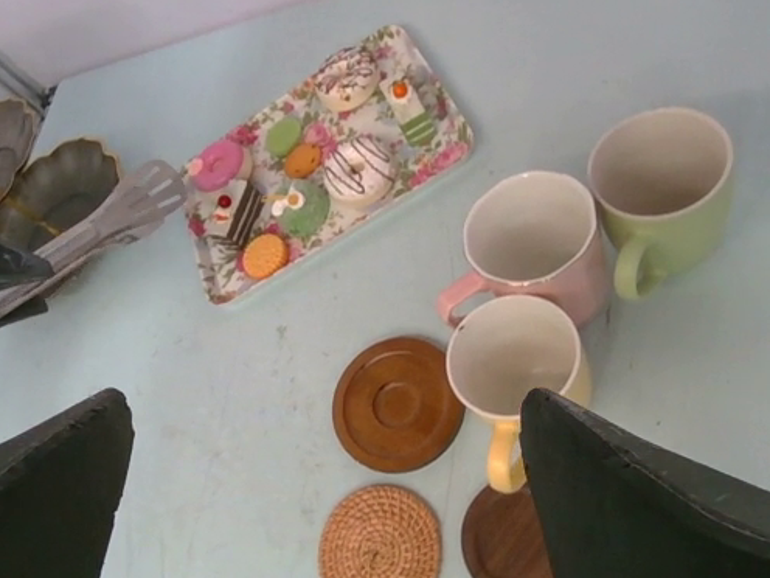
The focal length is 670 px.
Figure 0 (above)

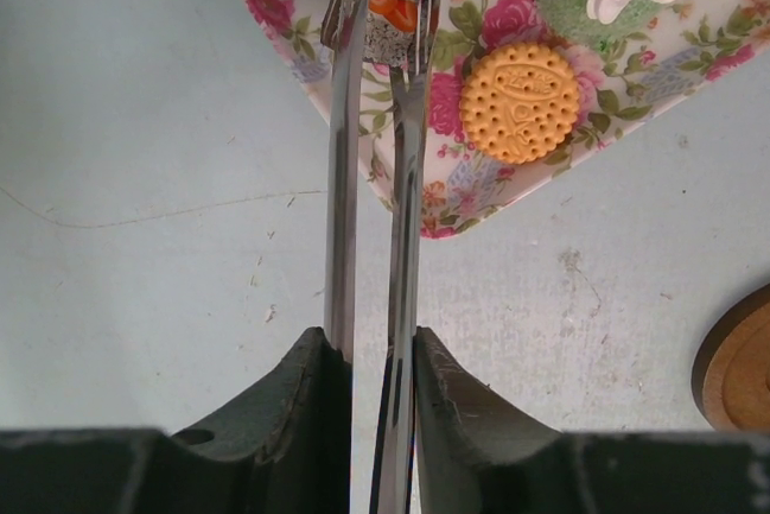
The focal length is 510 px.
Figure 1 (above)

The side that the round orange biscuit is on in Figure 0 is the left.
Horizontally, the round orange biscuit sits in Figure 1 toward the right.
